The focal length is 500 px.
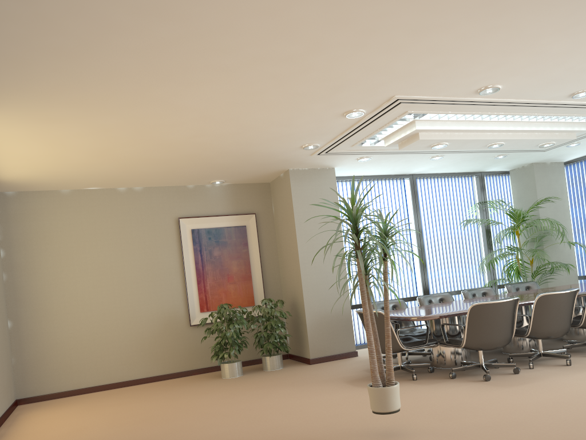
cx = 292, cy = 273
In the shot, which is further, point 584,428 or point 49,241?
point 49,241

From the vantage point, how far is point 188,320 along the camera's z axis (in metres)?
8.06

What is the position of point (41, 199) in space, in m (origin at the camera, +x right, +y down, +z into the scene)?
(-3.69, -1.09, 7.40)

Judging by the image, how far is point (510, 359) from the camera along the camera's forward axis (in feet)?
20.3

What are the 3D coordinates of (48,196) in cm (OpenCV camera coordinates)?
(-360, -114, 743)

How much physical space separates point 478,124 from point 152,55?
4.35m

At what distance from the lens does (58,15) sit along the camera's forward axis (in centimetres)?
305

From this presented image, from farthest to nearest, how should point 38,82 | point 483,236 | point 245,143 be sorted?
point 483,236, point 245,143, point 38,82

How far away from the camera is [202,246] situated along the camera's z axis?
26.8 feet

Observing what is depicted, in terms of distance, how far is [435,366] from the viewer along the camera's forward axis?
6.46 meters

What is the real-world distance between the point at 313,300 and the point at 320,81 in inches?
156

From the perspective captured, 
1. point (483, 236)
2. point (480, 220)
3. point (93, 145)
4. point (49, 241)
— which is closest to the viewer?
point (93, 145)

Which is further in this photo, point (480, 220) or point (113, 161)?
point (480, 220)

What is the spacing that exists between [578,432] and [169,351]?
5.88 metres

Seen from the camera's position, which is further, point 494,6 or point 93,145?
point 93,145

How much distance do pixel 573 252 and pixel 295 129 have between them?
6.90 m

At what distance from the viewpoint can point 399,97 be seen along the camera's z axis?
5.13 meters

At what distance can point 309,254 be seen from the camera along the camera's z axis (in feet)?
25.8

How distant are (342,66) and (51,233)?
5.21 meters

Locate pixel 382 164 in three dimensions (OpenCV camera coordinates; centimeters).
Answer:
(146, -179, 824)

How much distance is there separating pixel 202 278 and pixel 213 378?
1620mm

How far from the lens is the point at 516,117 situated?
6488mm

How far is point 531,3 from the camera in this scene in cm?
355
